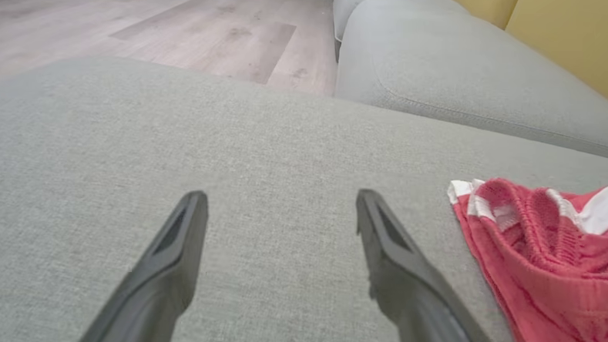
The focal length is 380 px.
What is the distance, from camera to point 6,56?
1.209 meters

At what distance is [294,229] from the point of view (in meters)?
0.240

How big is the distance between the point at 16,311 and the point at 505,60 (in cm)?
94.5

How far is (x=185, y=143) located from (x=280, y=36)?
189.4 cm

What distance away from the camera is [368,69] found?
766 millimetres

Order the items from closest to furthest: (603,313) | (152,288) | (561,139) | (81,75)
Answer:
(152,288)
(603,313)
(81,75)
(561,139)

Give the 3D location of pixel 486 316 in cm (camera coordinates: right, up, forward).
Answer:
(10.2, -8.1, 21.4)

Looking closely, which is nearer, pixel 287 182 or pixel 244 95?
pixel 287 182

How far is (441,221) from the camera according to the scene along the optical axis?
0.274 m

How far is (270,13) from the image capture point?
2458 mm

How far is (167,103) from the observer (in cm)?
35.8

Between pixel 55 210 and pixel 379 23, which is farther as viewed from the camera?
pixel 379 23

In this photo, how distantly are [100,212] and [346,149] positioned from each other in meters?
0.203

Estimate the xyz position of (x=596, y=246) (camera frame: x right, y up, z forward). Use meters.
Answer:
(0.178, -0.046, 0.235)

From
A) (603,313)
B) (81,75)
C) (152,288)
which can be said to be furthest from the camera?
(81,75)

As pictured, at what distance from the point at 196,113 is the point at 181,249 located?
0.288 m

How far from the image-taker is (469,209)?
0.865 ft

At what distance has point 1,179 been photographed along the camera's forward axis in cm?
23.1

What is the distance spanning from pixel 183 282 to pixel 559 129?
0.723 m

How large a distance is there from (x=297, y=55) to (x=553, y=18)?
3.354ft

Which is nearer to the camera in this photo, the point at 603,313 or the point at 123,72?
the point at 603,313

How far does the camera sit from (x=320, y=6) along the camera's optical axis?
3029 millimetres

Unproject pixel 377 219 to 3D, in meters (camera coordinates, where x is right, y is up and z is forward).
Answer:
(0.019, -0.012, 0.099)
